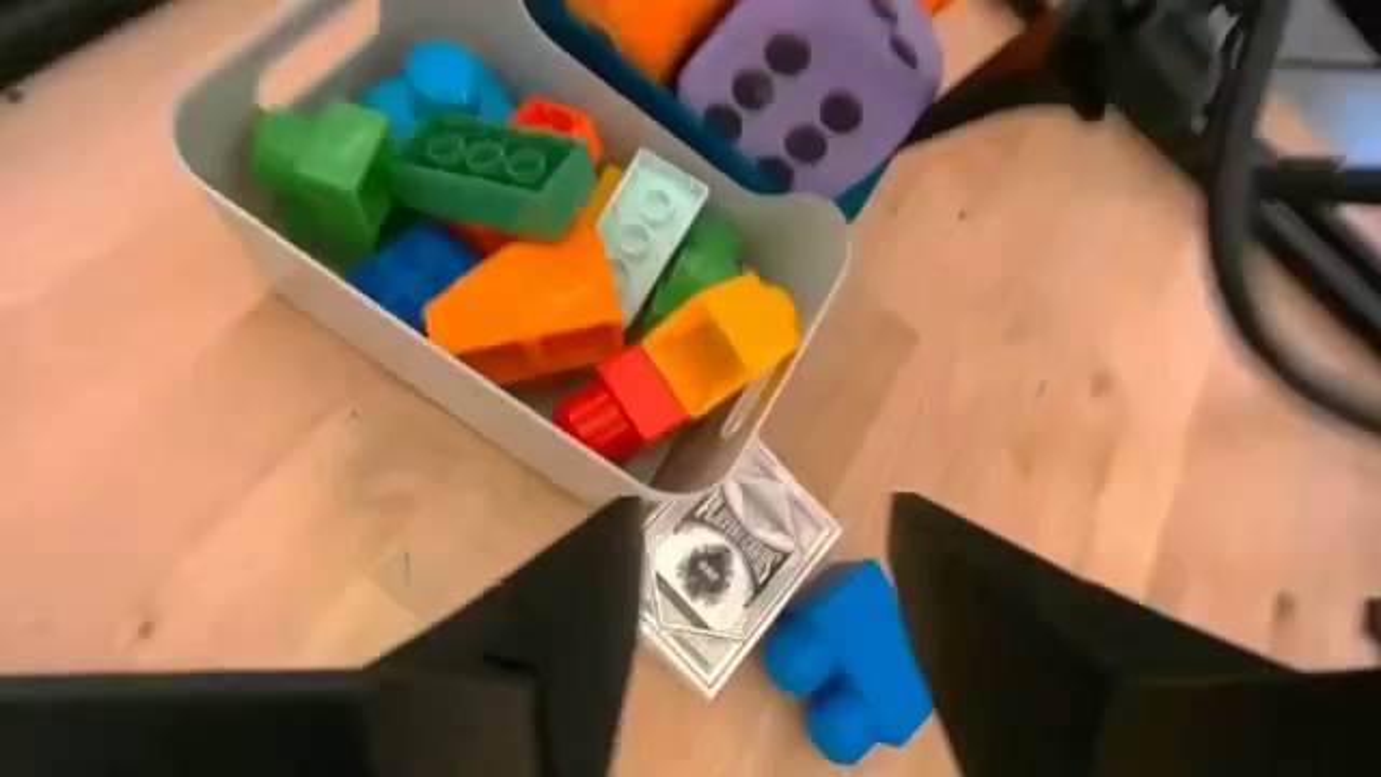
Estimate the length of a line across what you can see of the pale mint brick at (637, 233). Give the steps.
Actual size ≈ 3.0 cm
Endpoints: (605, 214), (671, 254)
Size in pixels = √((671 - 605)² + (254 - 214)²) = 77 px
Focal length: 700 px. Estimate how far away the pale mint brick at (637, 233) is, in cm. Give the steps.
Depth = focal length · actual size / size in pixels = 700 · 3.0 / 77 = 27.3 cm
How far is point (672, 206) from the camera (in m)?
0.276
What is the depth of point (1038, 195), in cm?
44.4
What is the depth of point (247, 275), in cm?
26.0
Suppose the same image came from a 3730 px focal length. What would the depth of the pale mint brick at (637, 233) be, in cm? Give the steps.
Depth = focal length · actual size / size in pixels = 3730 · 3.0 / 77 = 145.3 cm
